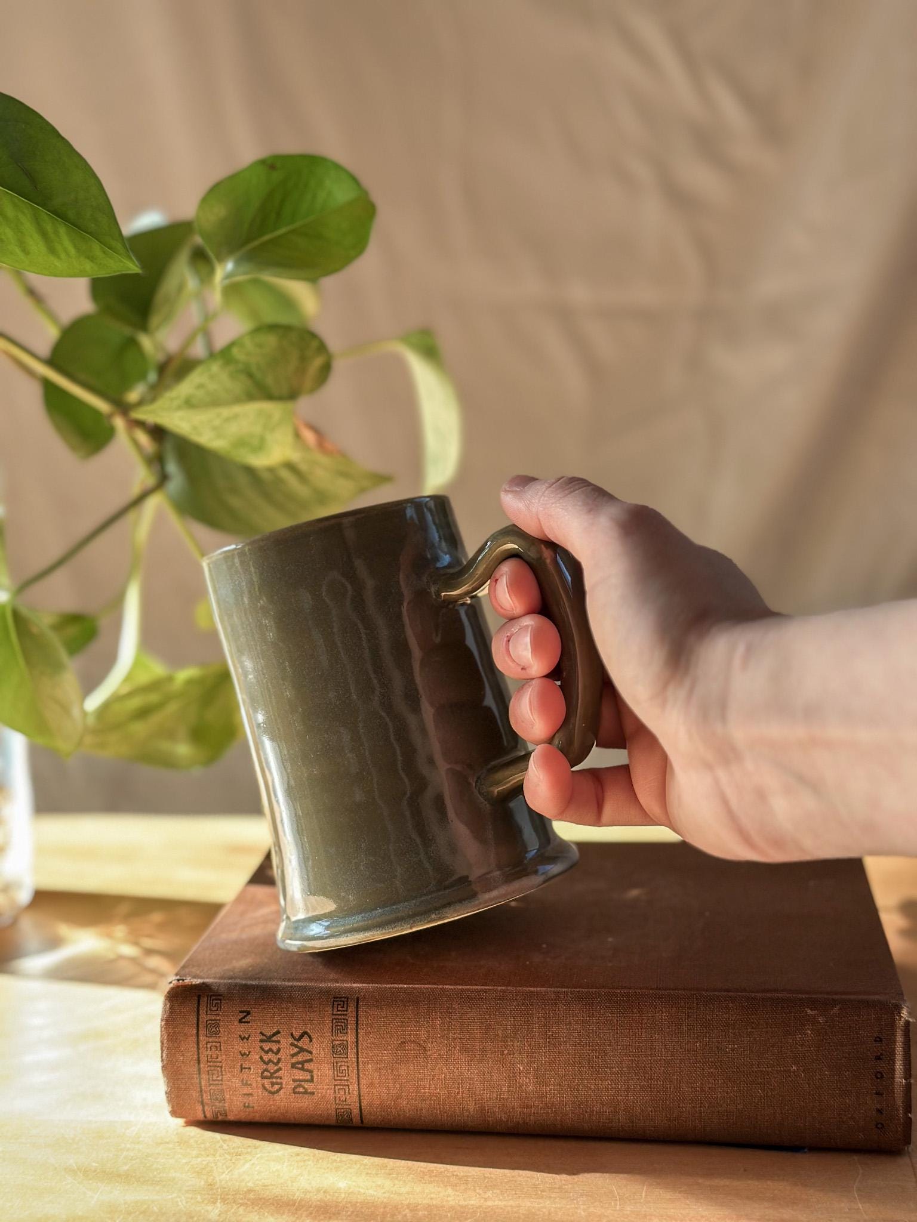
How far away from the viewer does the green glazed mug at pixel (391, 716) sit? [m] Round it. 0.58 metres
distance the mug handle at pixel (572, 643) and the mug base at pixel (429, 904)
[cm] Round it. 10 centimetres
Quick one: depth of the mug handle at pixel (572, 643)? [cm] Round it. 57 centimetres
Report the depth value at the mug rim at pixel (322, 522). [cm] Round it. 58 centimetres
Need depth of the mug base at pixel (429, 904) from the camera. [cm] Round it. 57 centimetres
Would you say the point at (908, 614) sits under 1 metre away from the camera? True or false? true
